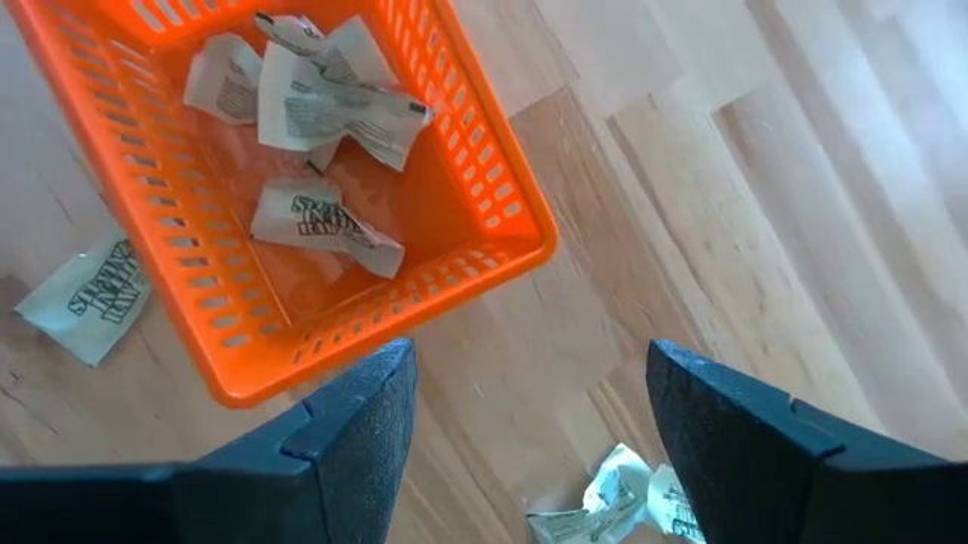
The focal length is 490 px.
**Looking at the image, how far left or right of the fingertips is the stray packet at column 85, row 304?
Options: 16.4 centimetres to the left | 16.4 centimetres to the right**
16.4 centimetres to the left

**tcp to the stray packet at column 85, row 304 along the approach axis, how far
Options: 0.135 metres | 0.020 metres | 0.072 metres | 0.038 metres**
0.072 metres

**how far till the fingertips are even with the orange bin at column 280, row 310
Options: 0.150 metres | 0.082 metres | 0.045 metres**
0.082 metres

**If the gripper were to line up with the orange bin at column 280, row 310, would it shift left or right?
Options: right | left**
left

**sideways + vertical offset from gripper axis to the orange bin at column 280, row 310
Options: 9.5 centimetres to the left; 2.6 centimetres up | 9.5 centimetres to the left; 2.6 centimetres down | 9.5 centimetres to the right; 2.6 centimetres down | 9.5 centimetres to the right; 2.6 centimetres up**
9.5 centimetres to the left; 2.6 centimetres down

